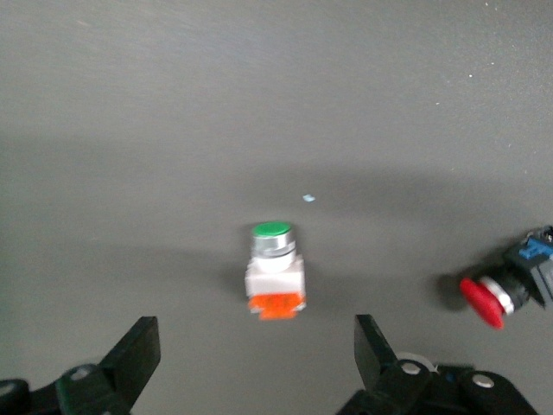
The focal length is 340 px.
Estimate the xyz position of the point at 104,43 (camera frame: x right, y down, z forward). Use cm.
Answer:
(-10.9, -10.5, 20.8)

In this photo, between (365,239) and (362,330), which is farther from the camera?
(365,239)

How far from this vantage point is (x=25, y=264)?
0.255 metres

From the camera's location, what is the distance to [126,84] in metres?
0.215

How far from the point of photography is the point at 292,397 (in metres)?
0.288

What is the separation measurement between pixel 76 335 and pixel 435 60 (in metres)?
0.336

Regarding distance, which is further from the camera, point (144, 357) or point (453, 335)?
point (453, 335)

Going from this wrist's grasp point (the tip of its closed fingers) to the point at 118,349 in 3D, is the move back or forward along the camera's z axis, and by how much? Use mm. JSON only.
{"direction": "back", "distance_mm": 44}

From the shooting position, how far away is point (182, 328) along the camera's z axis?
27.0 centimetres

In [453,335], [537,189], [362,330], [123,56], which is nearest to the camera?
[362,330]

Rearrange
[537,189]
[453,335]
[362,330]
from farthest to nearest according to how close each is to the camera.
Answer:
[453,335], [537,189], [362,330]

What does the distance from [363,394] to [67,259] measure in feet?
0.812

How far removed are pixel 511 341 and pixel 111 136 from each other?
341 millimetres

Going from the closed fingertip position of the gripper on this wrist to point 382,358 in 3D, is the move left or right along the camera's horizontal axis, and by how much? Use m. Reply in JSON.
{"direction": "right", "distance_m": 0.046}

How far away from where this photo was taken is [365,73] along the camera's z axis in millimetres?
211

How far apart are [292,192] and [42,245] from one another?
192mm

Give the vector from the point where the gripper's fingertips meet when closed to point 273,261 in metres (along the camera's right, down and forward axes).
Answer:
(0.006, -0.028, 0.062)

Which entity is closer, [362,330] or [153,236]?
[362,330]

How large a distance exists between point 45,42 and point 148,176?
0.334 ft

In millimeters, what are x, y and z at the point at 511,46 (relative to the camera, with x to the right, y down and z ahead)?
(143, -102, 205)

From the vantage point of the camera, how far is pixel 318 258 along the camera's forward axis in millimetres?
249

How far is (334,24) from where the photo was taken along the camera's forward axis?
0.203 meters

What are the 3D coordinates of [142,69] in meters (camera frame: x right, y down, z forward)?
(-0.088, -0.090, 0.212)

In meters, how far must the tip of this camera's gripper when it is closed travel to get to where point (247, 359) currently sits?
0.129

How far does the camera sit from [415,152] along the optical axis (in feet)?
0.738

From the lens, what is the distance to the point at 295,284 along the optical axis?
227mm

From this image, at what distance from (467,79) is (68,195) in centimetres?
28.1
